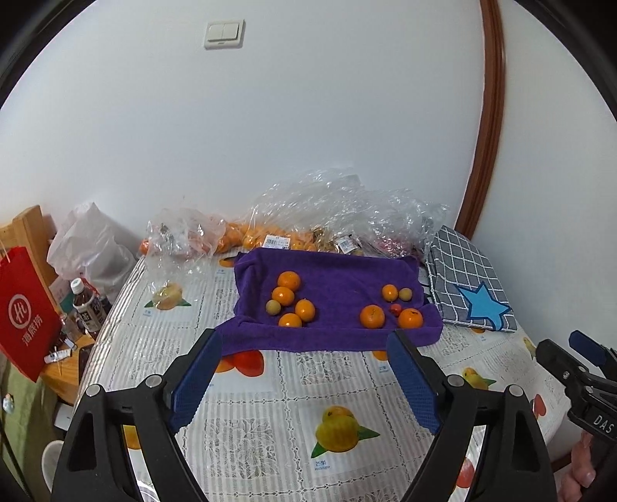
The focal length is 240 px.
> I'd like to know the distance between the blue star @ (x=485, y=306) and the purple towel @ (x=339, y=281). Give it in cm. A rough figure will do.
35
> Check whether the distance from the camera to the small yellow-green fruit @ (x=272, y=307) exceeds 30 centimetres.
yes
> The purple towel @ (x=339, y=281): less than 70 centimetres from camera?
yes
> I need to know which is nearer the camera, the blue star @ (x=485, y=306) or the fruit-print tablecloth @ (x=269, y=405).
fruit-print tablecloth
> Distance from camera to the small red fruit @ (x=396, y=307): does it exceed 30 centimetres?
yes
